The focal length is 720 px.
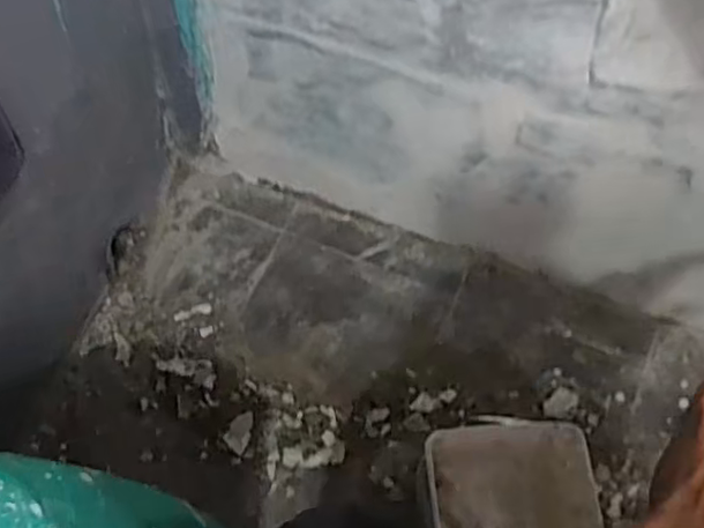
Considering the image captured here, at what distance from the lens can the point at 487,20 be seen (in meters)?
0.736

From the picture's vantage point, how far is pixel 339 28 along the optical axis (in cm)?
80.3

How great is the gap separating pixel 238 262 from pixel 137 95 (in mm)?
249

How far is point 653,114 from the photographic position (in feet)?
2.509

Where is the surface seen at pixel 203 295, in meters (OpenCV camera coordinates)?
(-0.201, 0.045, 0.960)

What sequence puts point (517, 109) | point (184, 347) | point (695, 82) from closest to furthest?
point (695, 82) → point (517, 109) → point (184, 347)

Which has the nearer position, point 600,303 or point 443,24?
point 443,24

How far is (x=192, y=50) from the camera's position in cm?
87.6

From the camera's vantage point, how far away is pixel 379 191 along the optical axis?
1004 mm

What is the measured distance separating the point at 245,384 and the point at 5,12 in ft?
1.556

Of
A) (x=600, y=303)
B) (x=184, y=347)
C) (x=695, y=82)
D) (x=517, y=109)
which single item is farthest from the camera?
(x=600, y=303)

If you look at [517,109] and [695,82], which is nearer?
[695,82]

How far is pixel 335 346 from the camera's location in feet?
3.101

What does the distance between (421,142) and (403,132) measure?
0.025 meters

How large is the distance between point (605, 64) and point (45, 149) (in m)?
0.521

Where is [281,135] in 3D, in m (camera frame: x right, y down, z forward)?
(-0.096, -0.155, 0.965)

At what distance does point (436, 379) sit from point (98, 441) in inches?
17.08

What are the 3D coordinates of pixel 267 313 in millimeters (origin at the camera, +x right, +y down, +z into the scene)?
(-116, 70, 962)

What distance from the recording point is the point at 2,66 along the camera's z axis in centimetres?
60.3

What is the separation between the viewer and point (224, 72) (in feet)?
2.979

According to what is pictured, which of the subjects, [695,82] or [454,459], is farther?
[454,459]

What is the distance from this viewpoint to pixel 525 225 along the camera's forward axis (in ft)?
3.126

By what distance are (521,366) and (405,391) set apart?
0.512 ft
